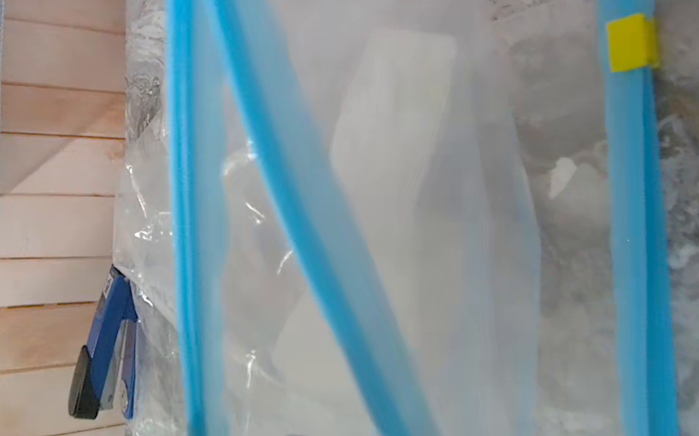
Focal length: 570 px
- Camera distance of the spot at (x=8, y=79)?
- around 0.589 meters
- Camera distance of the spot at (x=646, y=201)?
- around 0.183 meters
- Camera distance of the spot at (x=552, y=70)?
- around 0.203 meters
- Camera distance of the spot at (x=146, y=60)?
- around 0.530 meters
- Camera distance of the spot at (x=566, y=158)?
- around 0.202 meters
